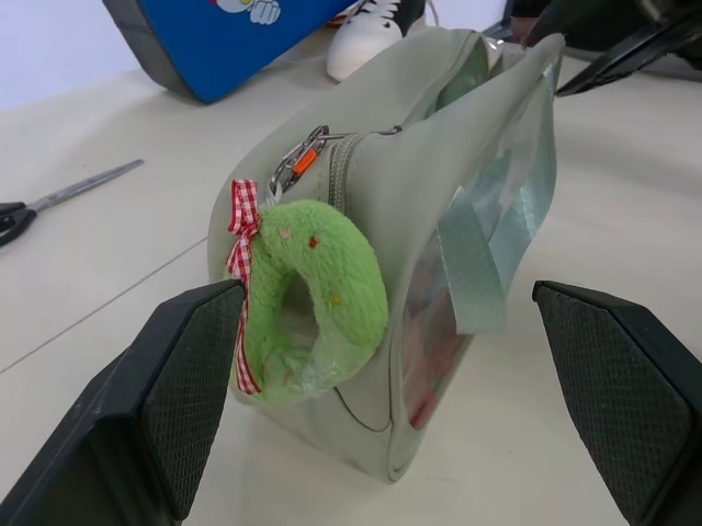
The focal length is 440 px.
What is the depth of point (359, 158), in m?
0.137
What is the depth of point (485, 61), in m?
0.245
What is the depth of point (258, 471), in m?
0.208
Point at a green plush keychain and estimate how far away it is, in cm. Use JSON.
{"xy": [305, 240], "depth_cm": 11.6}
